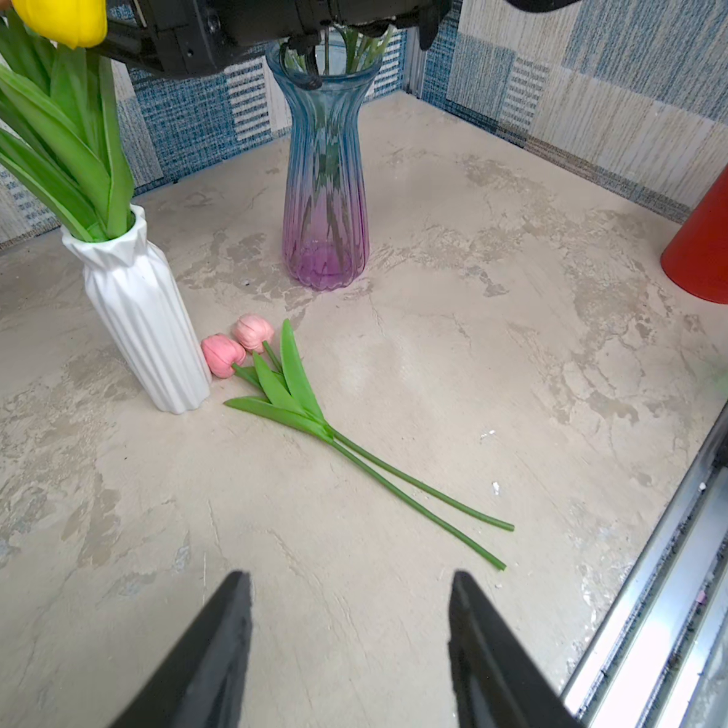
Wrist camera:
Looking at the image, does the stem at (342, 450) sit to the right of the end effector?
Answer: No.
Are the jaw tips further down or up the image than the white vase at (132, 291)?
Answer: The jaw tips are further down in the image.
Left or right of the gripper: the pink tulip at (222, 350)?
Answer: Left.
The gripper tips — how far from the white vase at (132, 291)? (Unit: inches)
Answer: Estimated at 10.3 inches.
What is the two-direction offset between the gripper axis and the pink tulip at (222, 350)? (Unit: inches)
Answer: You'd move 5.0 inches to the left and 3.4 inches down.
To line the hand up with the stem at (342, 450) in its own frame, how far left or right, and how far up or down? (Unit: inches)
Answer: To line the gripper up with the stem at (342, 450) in its own frame, it should move 0.4 inches to the left and 5.8 inches down.
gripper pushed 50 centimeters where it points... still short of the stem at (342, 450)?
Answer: No.
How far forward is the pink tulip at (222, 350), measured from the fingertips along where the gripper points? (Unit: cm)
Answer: 29.9 centimeters ahead.
